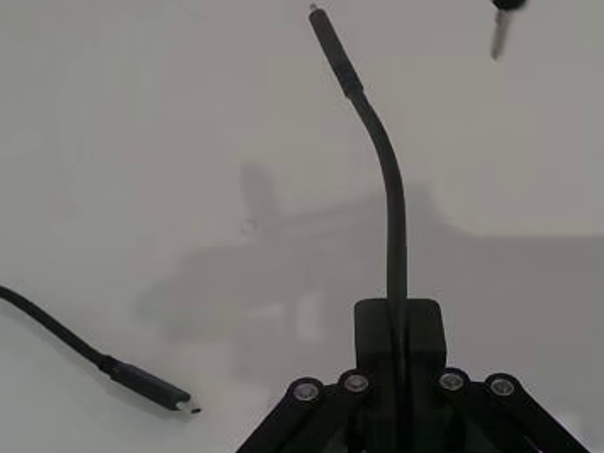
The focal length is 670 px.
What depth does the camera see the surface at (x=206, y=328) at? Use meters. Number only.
0.263
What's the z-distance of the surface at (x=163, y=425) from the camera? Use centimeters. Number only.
23.9
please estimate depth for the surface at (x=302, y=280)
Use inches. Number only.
10.8
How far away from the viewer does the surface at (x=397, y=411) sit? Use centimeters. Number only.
14.2
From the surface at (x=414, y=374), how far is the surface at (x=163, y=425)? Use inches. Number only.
4.9
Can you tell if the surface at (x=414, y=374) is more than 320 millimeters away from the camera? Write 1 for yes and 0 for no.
0
